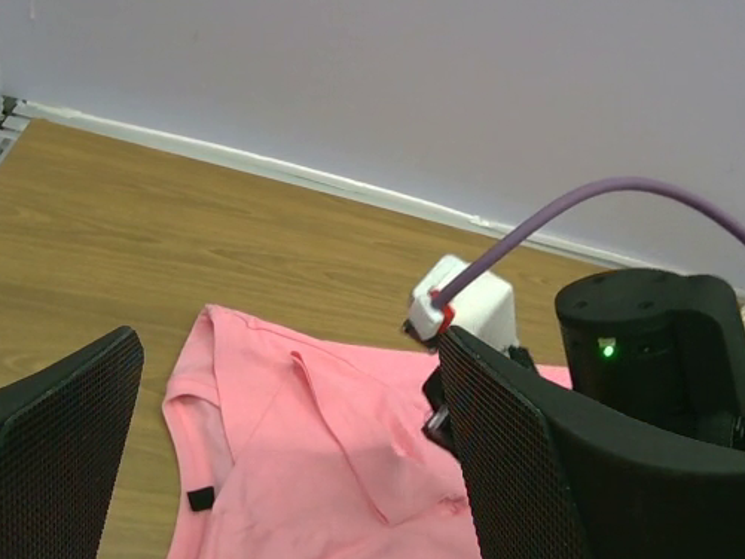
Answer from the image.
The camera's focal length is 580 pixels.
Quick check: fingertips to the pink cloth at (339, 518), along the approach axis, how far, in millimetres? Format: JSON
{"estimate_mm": 51}
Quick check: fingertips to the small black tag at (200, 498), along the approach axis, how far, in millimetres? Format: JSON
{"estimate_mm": 54}
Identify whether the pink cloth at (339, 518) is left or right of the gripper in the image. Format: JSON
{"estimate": "right"}
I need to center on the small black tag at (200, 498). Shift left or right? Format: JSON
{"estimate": "left"}
